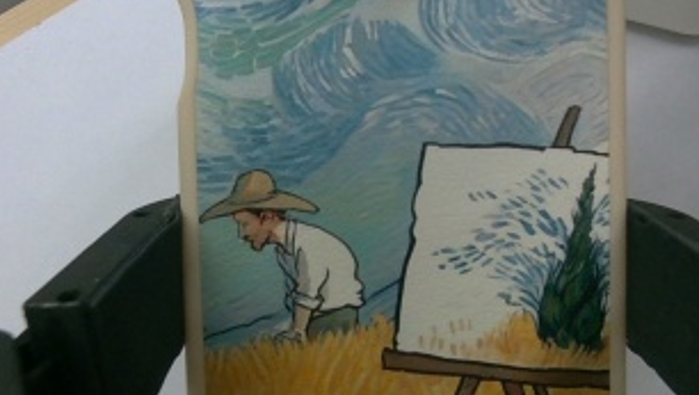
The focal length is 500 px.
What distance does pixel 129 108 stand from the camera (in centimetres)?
27.6

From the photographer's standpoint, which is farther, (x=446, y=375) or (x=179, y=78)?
(x=179, y=78)

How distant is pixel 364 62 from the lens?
0.079 metres

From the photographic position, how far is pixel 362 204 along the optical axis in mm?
79

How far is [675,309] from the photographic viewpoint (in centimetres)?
7.2

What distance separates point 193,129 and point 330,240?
29mm

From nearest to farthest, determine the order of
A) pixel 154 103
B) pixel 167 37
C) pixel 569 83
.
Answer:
pixel 569 83, pixel 154 103, pixel 167 37

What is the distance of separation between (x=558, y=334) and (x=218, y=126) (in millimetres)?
64

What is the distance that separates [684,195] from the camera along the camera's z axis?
193 millimetres

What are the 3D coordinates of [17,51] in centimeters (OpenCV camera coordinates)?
(-22.0, -9.7, 32.8)

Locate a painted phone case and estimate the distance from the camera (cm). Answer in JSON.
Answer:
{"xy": [400, 211], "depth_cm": 7.9}

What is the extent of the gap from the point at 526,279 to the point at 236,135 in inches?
2.03

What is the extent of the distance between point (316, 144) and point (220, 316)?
0.104 feet

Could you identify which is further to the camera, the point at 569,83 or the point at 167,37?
the point at 167,37

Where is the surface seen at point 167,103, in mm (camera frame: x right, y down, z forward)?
(-100, -52, 274)

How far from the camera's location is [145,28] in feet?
1.068

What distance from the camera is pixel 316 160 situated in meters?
0.079

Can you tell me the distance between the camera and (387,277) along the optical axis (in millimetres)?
79
